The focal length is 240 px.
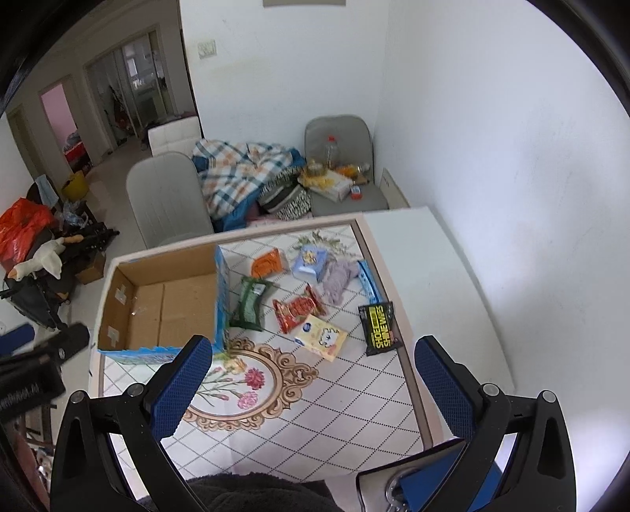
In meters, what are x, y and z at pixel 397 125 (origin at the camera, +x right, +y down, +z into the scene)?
(0.407, -0.680, 0.970)

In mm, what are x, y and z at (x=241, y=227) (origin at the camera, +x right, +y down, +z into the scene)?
(-368, -205, 1209)

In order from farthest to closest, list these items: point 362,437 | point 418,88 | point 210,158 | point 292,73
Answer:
point 210,158 → point 292,73 → point 418,88 → point 362,437

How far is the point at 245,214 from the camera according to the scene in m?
1.182

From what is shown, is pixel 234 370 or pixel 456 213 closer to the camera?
pixel 234 370

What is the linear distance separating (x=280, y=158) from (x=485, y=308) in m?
1.120

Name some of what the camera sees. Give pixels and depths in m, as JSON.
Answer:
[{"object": "empty open cardboard box", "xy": [158, 303], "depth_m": 0.573}, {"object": "red snack pack", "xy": [297, 309], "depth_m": 0.547}, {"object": "purple cloth", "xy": [337, 282], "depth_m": 0.587}, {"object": "orange pack", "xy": [270, 263], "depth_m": 0.600}, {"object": "black wipes pack", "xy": [379, 328], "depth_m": 0.525}, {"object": "yellow pack", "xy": [321, 337], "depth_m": 0.492}]

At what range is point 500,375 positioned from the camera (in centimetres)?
45.0

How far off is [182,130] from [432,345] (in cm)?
168.3

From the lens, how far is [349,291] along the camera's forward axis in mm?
606

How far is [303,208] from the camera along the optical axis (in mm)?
1260

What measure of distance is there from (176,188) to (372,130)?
3.651ft

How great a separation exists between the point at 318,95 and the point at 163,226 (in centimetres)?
105.0

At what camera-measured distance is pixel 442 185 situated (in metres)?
0.752

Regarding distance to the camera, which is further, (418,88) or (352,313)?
(418,88)

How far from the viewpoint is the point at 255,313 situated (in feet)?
1.778

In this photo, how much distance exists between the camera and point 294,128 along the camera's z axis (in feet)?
3.951

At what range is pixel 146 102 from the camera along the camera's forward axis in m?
2.742
